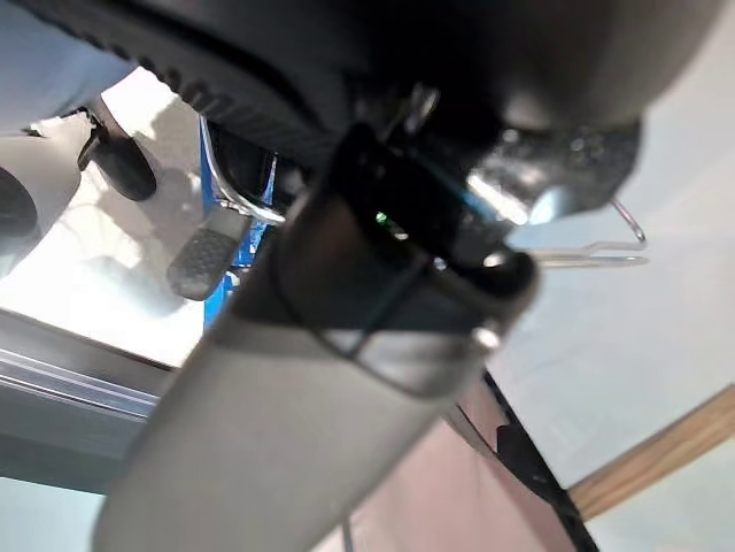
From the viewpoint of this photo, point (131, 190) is 0.523 m away.
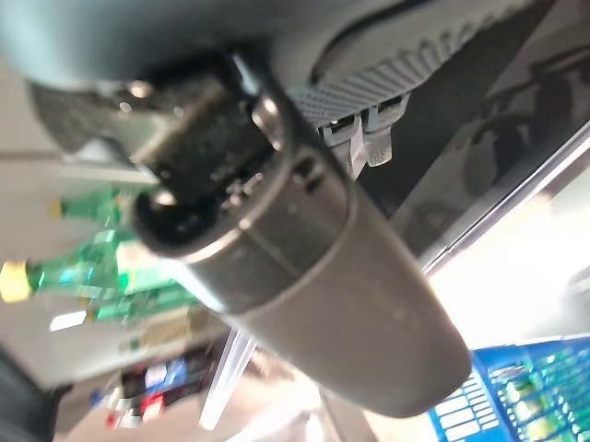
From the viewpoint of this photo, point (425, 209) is 0.713 m away.
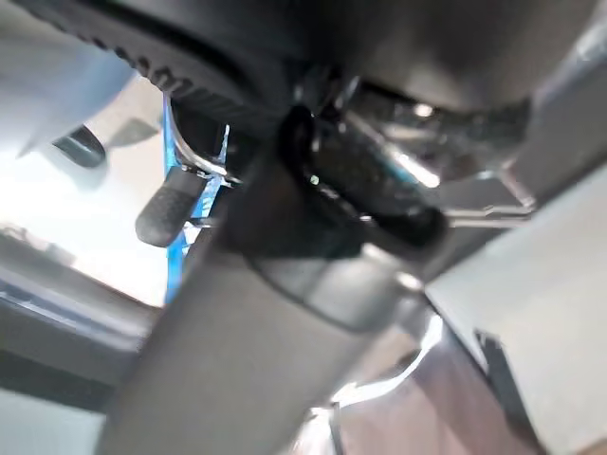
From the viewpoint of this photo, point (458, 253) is 0.637 m away.
